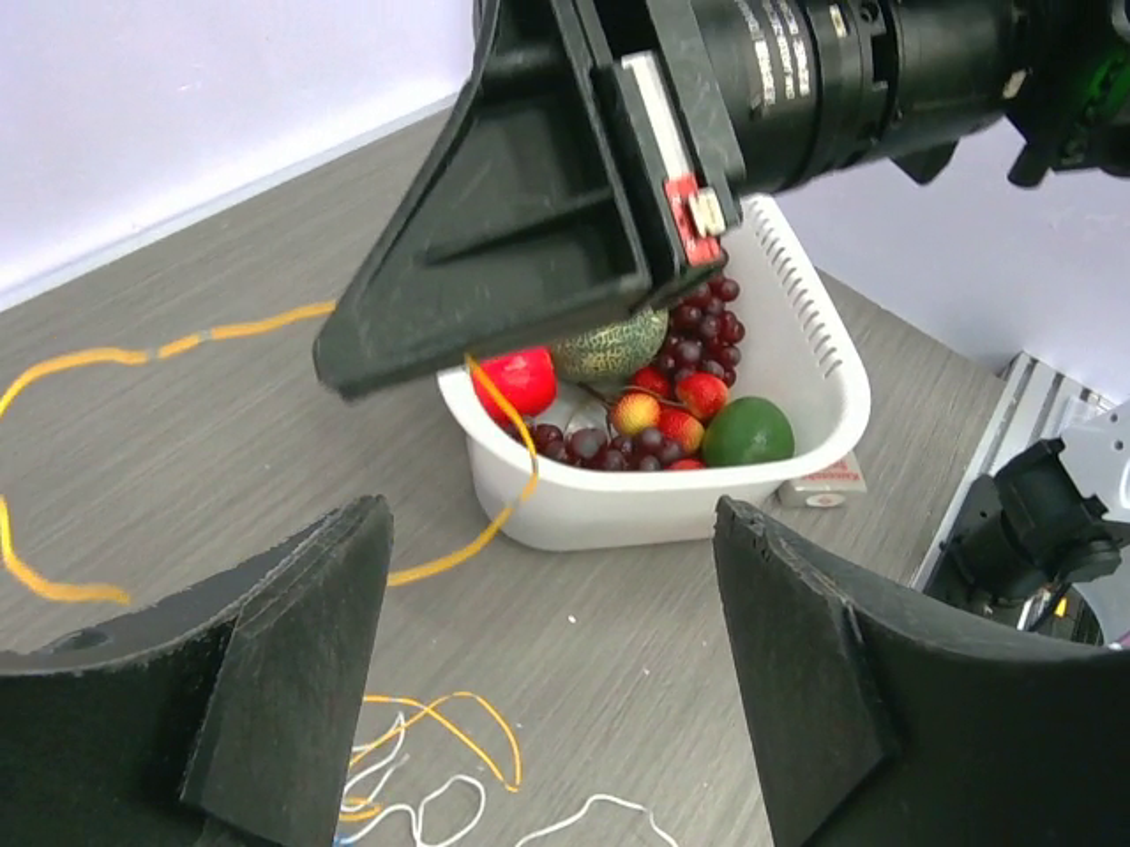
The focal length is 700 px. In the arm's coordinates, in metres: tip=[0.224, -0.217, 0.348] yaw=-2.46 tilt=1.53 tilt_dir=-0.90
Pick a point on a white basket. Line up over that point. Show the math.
White basket: pixel (802, 362)
Spot straight below the gripper: (470, 796)
Offset right in the image ≈ 0.218 m
Offset up in the image ≈ 0.272 m
Image right, in the arm's axes = (cos(yaw), sin(yaw)) = (cos(-2.46), sin(-2.46)) = (-0.777, -0.630)
Image up, in the arm's axes = (-sin(yaw), cos(yaw)) = (0.630, -0.777)
Move = offset right × image right + offset up × image up = 0.218 × (-0.777, -0.630) + 0.272 × (0.630, -0.777) = (0.002, -0.349) m
Goal = tip + move = (0.224, -0.217) + (0.002, -0.349) = (0.226, -0.566) m
Distance to move = √(0.002² + (-0.349)²) = 0.349 m
Lined up already (within 0.02 m)? 0.349 ≥ 0.02, so no
